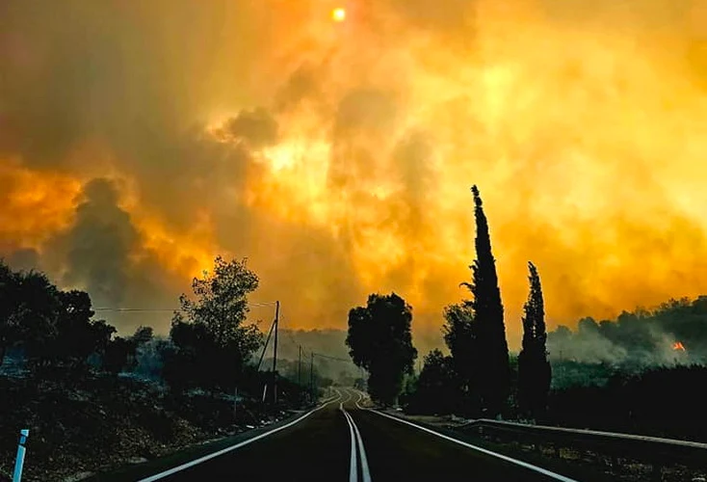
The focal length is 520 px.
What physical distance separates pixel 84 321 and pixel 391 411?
40464 millimetres

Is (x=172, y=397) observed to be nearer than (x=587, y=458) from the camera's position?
No

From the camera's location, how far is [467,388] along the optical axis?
52250mm

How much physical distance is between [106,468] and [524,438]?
13.1m

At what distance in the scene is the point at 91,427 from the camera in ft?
50.3

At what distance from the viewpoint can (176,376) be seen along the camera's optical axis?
1858 inches

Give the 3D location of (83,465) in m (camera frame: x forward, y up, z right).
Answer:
(12.08, -5.24, -6.32)

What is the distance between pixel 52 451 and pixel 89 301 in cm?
5664

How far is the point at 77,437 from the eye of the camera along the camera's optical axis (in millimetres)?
14039

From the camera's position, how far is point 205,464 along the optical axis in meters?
11.3

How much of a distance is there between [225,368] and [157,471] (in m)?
38.8

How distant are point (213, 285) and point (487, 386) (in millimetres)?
26486

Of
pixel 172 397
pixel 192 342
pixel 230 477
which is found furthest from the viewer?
pixel 192 342

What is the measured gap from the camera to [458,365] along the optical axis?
5250 centimetres

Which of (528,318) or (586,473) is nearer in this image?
(586,473)

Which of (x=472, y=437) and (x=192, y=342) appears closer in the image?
(x=472, y=437)

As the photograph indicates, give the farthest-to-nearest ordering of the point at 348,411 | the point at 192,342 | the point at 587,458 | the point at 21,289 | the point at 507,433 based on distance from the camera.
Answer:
the point at 348,411 > the point at 192,342 > the point at 21,289 > the point at 507,433 > the point at 587,458

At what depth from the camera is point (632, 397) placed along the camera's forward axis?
29.8 metres

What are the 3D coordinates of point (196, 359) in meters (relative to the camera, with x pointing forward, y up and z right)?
(46.50, -10.63, -14.18)

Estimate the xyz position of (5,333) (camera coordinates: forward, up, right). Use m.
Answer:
(32.31, -5.76, -21.79)

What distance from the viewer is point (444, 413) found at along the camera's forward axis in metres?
54.9

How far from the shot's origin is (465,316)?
190ft

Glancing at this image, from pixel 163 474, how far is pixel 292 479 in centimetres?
242
